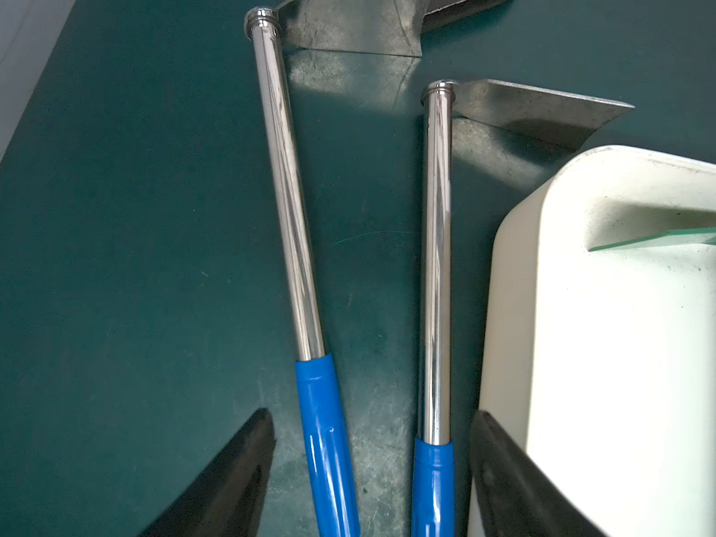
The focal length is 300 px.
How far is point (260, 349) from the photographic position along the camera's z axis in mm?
219

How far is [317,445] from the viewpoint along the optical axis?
19.0 cm

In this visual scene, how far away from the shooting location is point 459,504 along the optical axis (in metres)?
0.208

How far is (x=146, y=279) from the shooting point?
0.735 ft

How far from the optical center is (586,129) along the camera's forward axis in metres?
0.216

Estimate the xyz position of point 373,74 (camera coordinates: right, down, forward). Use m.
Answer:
(0.014, -0.152, 0.248)

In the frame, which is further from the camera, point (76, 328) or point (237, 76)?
point (237, 76)

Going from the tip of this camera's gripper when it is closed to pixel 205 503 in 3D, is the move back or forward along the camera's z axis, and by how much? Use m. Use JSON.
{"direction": "back", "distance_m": 0.028}

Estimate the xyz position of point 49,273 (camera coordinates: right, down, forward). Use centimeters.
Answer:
(-21.7, 0.3, 22.4)

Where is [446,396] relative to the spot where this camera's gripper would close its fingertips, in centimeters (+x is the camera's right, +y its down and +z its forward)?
(5.4, 3.1, 10.2)

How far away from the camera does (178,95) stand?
0.243m

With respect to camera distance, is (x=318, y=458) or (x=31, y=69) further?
(x=31, y=69)

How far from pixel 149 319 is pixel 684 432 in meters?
0.397

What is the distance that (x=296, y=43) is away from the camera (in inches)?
9.70

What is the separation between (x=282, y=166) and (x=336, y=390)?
0.483 feet

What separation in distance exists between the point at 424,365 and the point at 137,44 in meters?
0.325

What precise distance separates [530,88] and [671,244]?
0.528 feet

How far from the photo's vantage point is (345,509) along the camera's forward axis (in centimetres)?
18.7

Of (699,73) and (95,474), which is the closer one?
(95,474)

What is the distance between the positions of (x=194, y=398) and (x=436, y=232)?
198mm

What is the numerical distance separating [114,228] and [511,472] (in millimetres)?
276

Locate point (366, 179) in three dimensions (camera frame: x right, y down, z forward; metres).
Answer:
(0.007, -0.066, 0.236)

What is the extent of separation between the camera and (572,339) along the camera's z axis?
218mm

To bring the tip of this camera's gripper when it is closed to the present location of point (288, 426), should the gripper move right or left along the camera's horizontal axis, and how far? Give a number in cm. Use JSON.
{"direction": "left", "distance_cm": 5.2}

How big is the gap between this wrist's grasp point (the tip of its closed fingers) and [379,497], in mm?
149

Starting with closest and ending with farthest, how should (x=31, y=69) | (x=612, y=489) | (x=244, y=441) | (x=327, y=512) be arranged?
(x=244, y=441)
(x=327, y=512)
(x=612, y=489)
(x=31, y=69)

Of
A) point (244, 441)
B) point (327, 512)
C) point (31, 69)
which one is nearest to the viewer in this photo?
point (244, 441)
